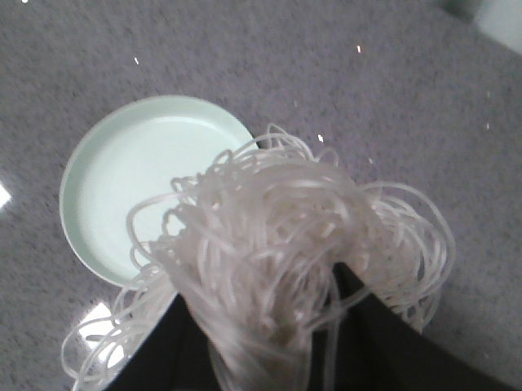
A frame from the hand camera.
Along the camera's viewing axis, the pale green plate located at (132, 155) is 39.7 centimeters out.
